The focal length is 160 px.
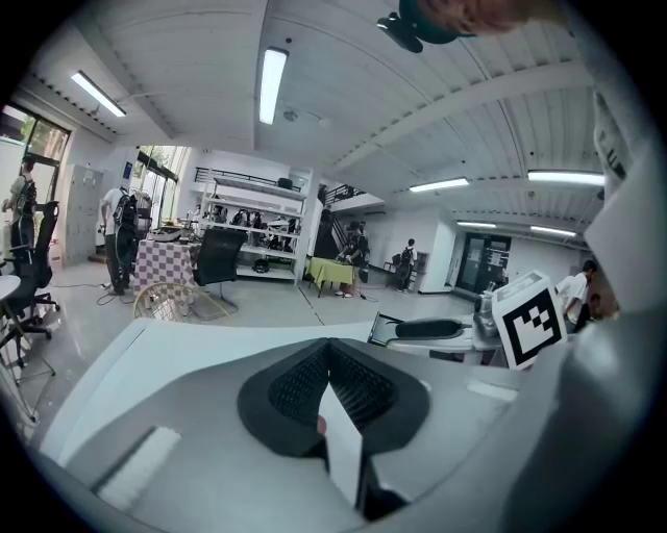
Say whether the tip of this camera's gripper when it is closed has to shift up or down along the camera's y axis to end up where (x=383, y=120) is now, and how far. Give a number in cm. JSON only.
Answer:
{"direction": "up", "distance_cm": 213.4}

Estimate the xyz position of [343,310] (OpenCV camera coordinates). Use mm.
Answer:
(210, 780, 2520)

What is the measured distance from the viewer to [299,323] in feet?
6.276

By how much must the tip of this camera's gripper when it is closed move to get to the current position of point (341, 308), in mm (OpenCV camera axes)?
(172, 708, 2469)

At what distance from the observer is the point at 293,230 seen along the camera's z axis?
3.747m

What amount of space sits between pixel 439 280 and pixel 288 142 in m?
5.862

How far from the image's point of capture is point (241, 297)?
2.199 metres

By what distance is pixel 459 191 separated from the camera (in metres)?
2.979

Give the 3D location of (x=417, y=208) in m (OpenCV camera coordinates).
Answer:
(2.903, -1.837, 4.732)

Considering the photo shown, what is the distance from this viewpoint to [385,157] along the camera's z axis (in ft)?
8.882

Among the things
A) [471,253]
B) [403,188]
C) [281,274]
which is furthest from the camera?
[471,253]

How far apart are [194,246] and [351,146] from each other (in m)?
3.046

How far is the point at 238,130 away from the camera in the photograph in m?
2.289

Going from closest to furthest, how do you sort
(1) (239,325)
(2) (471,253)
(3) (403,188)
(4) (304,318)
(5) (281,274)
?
(1) (239,325), (4) (304,318), (5) (281,274), (3) (403,188), (2) (471,253)

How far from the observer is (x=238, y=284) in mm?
2628

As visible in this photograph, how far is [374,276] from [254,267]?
3840mm

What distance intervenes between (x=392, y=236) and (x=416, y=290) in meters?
2.091

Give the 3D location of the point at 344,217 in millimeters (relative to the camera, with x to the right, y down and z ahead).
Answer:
(568, -1910, 6300)

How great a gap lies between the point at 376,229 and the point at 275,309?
5.093m

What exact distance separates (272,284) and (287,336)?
284.8 cm

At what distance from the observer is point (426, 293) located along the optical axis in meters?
4.641

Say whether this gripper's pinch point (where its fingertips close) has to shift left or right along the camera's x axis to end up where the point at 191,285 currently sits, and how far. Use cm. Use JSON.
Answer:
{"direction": "left", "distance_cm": 145.3}

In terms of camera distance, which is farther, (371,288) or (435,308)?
(371,288)

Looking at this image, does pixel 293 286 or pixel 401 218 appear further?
pixel 401 218

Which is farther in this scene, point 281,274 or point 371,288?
point 371,288

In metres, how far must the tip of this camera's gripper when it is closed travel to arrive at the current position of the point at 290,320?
2.010

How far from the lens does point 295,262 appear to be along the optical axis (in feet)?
11.930
